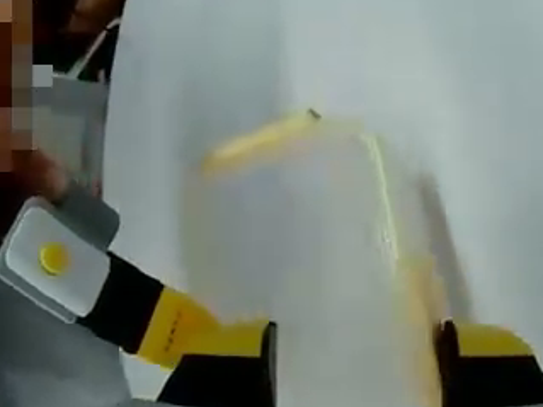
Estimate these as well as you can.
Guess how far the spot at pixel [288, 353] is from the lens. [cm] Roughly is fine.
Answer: 21 centimetres
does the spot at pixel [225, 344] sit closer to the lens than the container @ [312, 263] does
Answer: Yes
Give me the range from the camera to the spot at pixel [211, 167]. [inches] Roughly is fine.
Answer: 11 inches
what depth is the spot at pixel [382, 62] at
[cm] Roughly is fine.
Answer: 19 centimetres
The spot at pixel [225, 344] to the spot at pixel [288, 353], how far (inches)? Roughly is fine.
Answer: 5 inches
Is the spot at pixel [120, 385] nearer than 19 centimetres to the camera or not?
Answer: No
